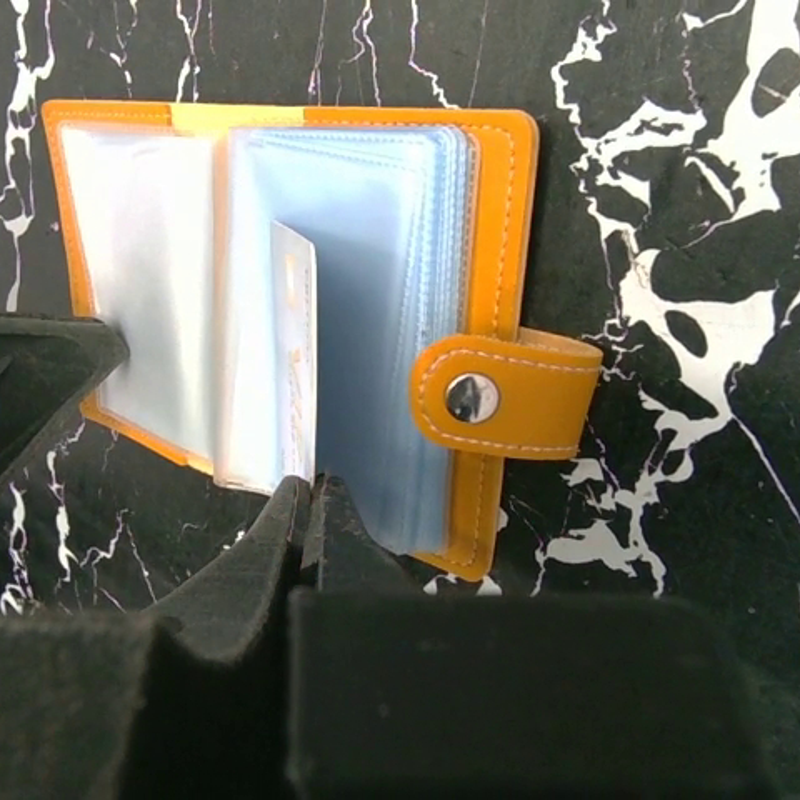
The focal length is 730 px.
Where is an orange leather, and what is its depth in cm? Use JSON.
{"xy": [542, 367], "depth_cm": 12.9}
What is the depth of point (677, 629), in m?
0.033
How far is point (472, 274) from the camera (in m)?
0.148
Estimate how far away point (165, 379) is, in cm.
21.7
